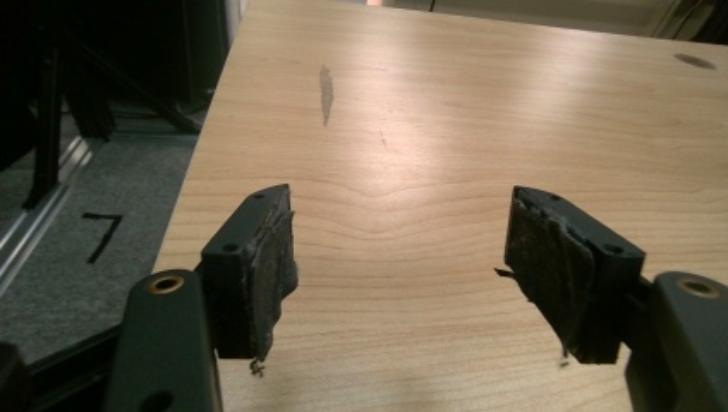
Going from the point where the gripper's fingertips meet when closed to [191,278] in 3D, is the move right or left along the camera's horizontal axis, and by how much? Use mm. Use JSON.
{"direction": "left", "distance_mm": 41}

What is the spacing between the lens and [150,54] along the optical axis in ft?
3.53

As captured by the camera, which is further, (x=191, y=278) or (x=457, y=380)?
(x=457, y=380)

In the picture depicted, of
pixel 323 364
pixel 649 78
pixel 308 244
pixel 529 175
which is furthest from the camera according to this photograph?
pixel 649 78

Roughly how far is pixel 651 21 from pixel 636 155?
6.075 ft

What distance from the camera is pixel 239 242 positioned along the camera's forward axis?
7.2cm

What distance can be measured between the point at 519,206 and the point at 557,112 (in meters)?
0.24

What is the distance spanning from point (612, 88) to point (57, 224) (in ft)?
3.82

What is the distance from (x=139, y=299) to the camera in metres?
0.06

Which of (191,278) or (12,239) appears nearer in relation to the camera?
(191,278)

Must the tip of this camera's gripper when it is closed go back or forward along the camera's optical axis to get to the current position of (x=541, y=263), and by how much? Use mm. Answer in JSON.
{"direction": "back", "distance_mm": 25}

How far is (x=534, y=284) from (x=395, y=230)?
3.41 inches

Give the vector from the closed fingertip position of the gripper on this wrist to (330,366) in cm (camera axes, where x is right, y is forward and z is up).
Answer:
(-2.1, 0.9, -4.6)

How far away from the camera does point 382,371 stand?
0.407 feet

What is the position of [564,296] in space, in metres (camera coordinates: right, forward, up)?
(0.043, 0.080, -0.019)

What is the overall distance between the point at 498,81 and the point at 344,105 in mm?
155

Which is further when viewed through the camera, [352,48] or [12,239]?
[12,239]

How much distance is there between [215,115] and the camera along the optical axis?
0.22 metres

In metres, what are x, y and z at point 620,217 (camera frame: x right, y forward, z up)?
(0.142, 0.206, -0.006)

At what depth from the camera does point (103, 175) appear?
3.497 ft

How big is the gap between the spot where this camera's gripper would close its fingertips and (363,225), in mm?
61

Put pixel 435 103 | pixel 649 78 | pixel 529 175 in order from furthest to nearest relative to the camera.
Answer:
pixel 649 78 → pixel 435 103 → pixel 529 175

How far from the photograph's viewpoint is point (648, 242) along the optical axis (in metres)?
0.19

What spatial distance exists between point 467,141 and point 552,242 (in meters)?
0.17

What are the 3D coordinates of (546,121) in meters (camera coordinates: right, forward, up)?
(0.139, 0.282, 0.065)

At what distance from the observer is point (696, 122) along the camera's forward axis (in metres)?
0.32

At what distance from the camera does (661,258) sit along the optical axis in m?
0.18
